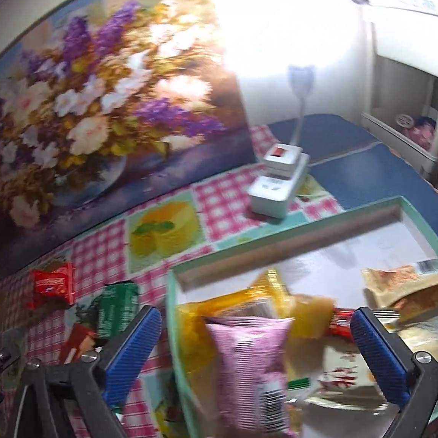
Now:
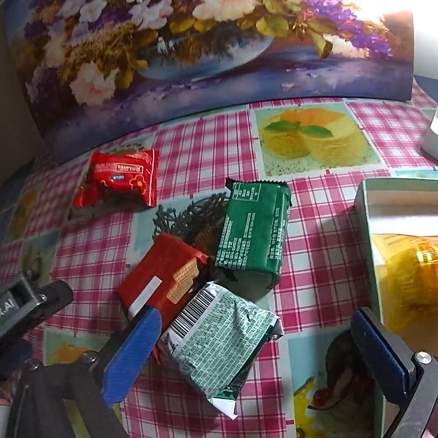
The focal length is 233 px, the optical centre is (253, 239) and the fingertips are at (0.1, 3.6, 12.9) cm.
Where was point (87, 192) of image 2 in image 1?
[35, 300]
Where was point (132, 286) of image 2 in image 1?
[63, 355]
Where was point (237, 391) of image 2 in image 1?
[122, 410]
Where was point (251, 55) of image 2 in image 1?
[116, 174]
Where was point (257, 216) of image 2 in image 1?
[115, 306]
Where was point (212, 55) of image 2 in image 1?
[91, 181]
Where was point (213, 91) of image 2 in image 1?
[101, 207]
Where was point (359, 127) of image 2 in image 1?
[196, 211]
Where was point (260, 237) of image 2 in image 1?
[117, 319]
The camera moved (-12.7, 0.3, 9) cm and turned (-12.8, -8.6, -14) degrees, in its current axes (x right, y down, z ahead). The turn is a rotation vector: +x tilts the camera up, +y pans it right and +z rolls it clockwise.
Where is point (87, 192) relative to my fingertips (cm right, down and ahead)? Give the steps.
In image 1: (35, 300)
Lens distortion: too large to triangulate
Depth ~ 17.8 cm
Right of the camera ~ -15.8 cm
Down from the camera ~ -4.5 cm
From the fingertips = (right, down, depth) - fingertips = (-15.8, -4.5, 17.8) - (0.1, 3.6, 12.9) = (-15.9, -8.1, 4.9) cm
Between the fingers? no
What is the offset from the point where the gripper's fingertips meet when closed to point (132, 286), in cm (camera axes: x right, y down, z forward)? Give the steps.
In image 1: (63, 355)
Lens distortion: too large to triangulate
Depth ~ 13.8 cm
Right of the camera ~ -8.1 cm
Down from the camera ~ 3.1 cm
From the fingertips = (right, down, depth) - fingertips = (-8.1, 3.1, 13.8) - (0.1, 3.6, 12.9) = (-8.2, -0.5, 0.9) cm
Between the fingers? no
